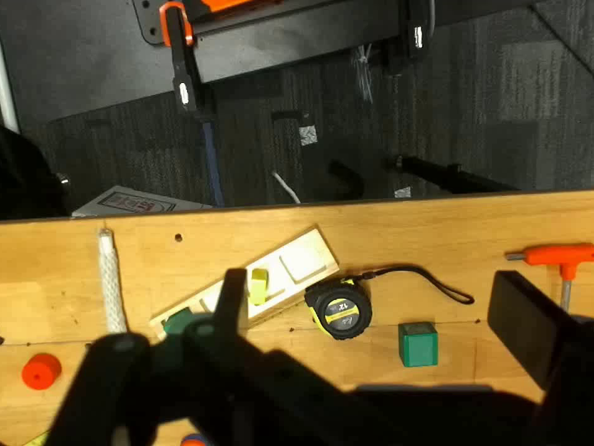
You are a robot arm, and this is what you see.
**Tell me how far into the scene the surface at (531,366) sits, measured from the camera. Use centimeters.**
13.6

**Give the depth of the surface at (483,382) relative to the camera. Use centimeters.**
53.5

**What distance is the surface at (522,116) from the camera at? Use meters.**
1.334

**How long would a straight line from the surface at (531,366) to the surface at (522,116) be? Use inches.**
54.2

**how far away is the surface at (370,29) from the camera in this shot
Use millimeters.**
457

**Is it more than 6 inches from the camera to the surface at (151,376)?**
No

